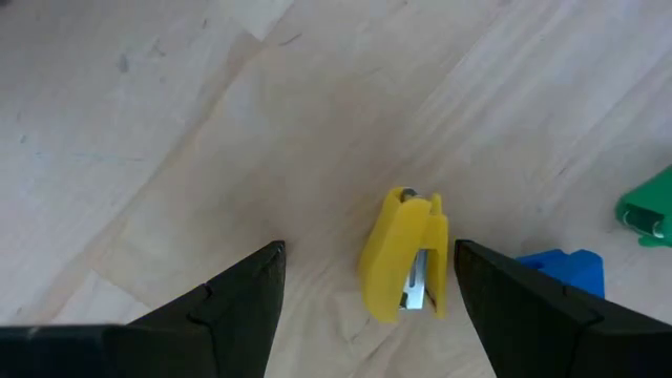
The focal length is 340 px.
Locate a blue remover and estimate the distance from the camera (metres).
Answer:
(568, 267), 0.105 metres

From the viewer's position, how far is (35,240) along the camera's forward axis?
0.357 ft

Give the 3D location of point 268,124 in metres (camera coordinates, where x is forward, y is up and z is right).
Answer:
(0.102, 0.020, -0.021)

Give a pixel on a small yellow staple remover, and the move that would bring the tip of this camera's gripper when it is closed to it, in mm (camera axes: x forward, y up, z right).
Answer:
(404, 257), offset (-14, 1, 9)

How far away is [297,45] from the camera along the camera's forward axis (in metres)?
0.097

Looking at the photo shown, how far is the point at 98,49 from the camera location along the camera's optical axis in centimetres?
9.5

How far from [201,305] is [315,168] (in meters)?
0.054

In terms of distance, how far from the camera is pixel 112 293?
0.375 ft

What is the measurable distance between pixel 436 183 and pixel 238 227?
65 millimetres

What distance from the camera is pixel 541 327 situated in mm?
68

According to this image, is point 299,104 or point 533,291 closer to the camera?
point 533,291

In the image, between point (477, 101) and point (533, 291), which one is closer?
point (533, 291)

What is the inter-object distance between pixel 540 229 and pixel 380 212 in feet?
0.184

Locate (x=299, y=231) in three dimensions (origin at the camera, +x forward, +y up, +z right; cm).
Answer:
(11.1, -1.3, -1.3)

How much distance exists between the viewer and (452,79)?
101 mm

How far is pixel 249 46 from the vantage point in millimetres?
97

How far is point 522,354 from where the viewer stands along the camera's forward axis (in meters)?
0.074

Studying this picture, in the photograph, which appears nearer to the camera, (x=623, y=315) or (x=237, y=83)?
(x=623, y=315)

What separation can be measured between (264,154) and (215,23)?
3.9 centimetres
